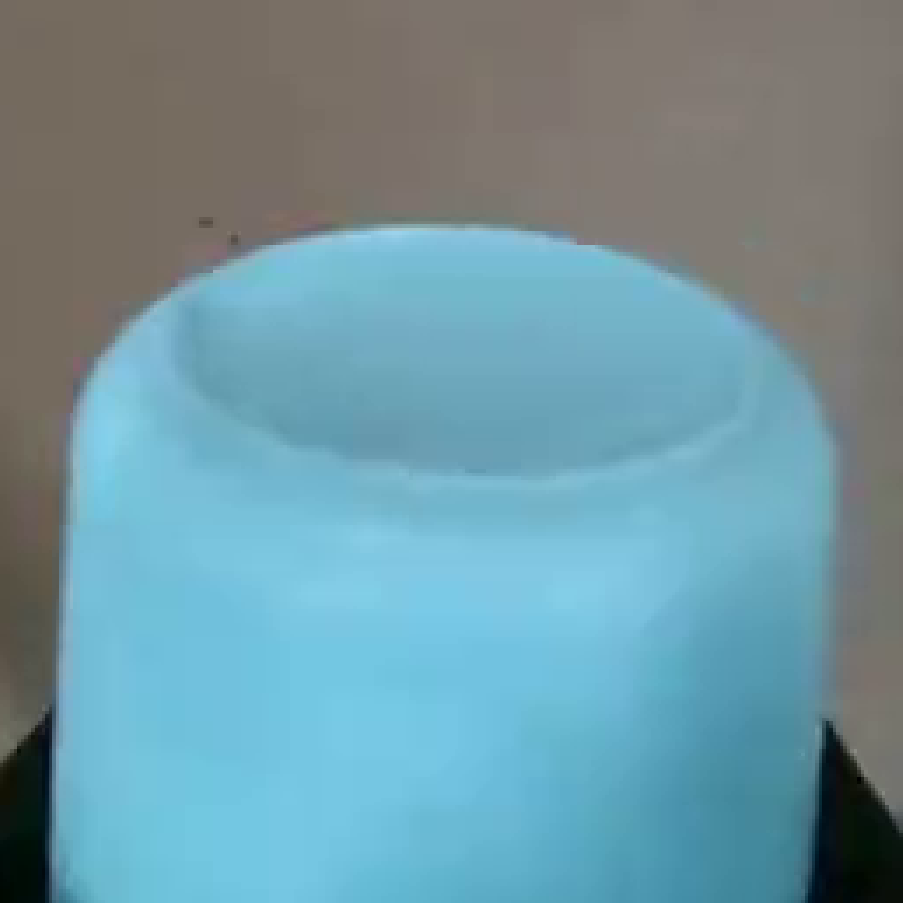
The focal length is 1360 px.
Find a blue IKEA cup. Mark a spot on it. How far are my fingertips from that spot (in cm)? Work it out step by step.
Where the fingertips would meet: pixel (456, 705), depth: about 15.6 cm
Blue IKEA cup: pixel (446, 593), depth: about 8.9 cm
Ahead = object depth - fingertip depth = 8.9 - 15.6 = -6.7 cm
Right of the fingertips: about 0.3 cm
Down from the fingertips: about -2.9 cm
Straight-line distance = sqrt(ahead^2 + right^2 + down^2) = sqrt((-6.7)^2 + 0.3^2 + (-2.9)^2) = 7.3 cm
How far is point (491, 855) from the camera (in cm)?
9.1
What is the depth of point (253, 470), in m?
0.093
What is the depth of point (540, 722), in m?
0.090
